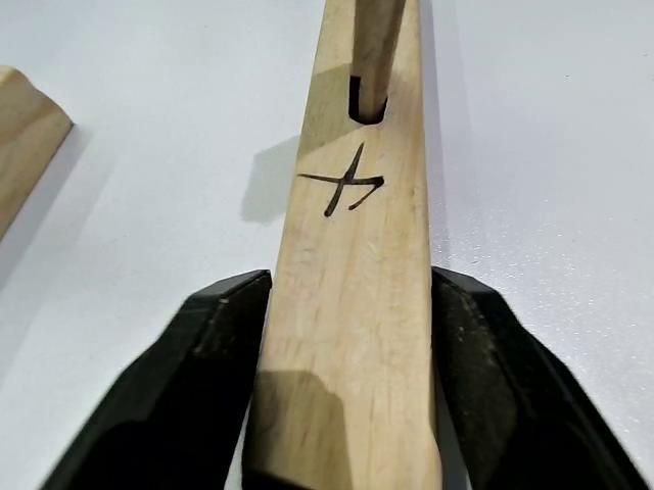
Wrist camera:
From the lens, the surface at (466,58) is about 14 centimeters away.
Depth comparison of the surface at (29,156) and the surface at (411,411): the farther is the surface at (29,156).
Ranking the surface at (322,281) and the surface at (215,348) by depth, the farther comes out as the surface at (322,281).
In this image, the depth of the surface at (135,262) is roughly 12 centimeters.
